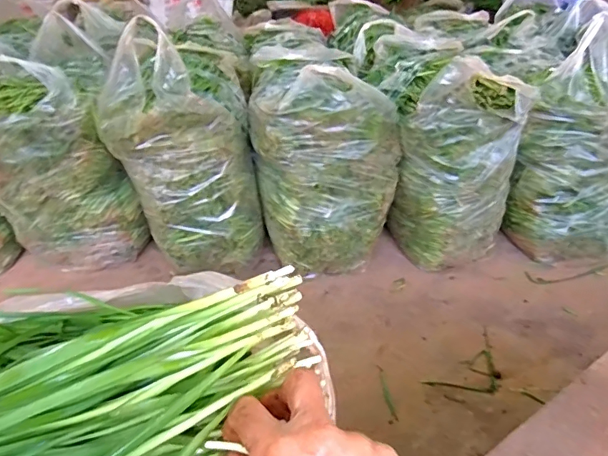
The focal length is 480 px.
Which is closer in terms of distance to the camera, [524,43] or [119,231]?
[119,231]

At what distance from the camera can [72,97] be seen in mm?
1060

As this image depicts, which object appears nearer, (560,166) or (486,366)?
(486,366)

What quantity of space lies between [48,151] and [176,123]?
311 millimetres

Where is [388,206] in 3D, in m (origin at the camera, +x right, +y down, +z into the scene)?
(0.218, -0.054, 1.234)

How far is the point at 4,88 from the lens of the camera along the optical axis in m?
1.070

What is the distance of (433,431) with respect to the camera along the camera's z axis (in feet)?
2.976

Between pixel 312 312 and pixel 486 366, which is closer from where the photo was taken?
pixel 486 366

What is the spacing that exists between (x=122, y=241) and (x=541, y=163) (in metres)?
1.106

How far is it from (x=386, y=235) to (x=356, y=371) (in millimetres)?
467

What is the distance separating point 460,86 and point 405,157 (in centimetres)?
21.9

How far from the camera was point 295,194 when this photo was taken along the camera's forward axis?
1153 millimetres

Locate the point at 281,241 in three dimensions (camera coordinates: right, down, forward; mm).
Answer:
(-58, 36, 1234)

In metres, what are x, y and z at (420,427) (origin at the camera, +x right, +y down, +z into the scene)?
(0.224, 0.381, 0.918)

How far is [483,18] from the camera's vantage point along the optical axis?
5.816 ft

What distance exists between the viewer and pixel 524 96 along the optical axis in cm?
104.8

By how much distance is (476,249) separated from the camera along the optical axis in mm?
1268

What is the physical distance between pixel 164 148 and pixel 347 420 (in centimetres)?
68.7

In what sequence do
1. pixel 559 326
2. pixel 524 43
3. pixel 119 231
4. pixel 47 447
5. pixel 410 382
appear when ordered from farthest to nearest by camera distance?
pixel 524 43, pixel 119 231, pixel 559 326, pixel 410 382, pixel 47 447

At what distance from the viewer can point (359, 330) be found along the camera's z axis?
1129 mm

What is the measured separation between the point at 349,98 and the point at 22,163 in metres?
0.765

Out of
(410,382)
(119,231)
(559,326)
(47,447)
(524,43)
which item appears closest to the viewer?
(47,447)

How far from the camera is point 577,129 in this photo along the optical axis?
3.769 ft
